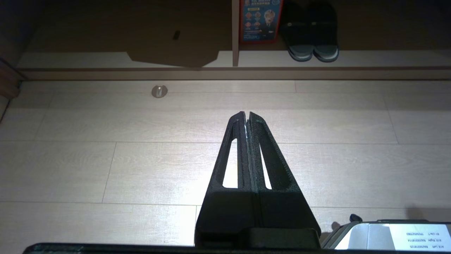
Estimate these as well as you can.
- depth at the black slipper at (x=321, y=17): 82 cm
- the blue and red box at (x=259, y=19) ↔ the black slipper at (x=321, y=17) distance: 26 cm
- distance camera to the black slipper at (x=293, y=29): 80 cm
